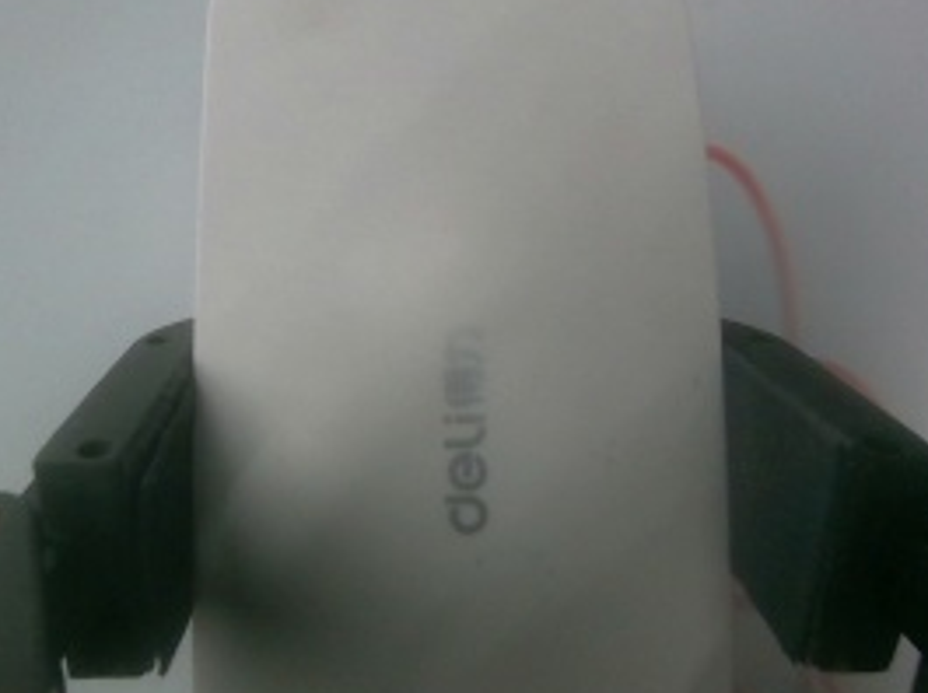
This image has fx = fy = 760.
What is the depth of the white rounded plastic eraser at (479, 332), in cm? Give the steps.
Physical size: about 6.0 cm
Edges: (197, 332), (716, 332)
Size in the image = 716 - 197 = 519 px
Depth = focal length * physical size / size in the image = 760 * 6.0 / 519 = 8.8 cm
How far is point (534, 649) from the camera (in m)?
0.083
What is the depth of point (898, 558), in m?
0.070
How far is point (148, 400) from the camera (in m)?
0.079
